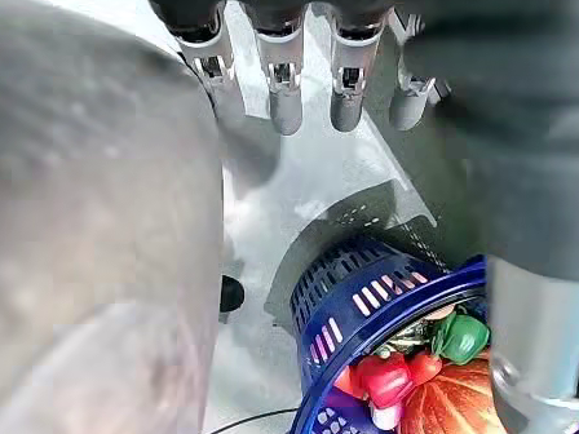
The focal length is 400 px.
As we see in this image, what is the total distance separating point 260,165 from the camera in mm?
531

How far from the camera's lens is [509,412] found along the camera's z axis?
0.288ft

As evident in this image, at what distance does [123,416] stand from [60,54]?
8.0cm

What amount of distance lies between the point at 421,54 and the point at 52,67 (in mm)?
82

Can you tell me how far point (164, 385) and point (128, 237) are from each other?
0.03 meters

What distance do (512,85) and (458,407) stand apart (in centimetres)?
45.2

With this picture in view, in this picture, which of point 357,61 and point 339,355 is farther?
point 339,355

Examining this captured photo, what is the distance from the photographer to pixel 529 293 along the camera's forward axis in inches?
2.54

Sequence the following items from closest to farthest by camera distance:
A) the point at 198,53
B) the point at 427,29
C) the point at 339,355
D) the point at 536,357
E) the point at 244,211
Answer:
the point at 427,29, the point at 536,357, the point at 198,53, the point at 339,355, the point at 244,211

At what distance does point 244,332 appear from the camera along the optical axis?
598 millimetres

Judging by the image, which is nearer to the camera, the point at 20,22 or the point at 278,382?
the point at 20,22

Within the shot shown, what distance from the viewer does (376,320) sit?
0.32 metres

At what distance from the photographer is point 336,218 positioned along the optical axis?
22.54 inches

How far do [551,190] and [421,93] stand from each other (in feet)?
0.37

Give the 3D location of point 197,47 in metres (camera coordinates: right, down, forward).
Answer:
(-0.027, -0.050, 0.124)

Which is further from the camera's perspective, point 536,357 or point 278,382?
point 278,382

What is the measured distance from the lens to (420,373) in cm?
43.7

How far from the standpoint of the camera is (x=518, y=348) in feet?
0.24

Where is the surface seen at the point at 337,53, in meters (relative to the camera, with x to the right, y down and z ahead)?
(0.017, -0.058, 0.145)

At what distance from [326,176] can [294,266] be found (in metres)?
0.14

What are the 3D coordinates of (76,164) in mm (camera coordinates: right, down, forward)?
(-56, -14, 110)

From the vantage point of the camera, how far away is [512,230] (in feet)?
0.19

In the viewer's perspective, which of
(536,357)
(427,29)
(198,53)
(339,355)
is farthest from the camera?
(339,355)
